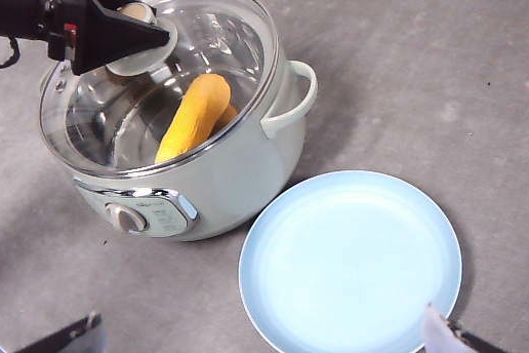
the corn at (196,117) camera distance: 45.1 cm
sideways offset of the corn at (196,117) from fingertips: 7.0 cm left
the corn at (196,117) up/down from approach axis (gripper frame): 1.8 cm up
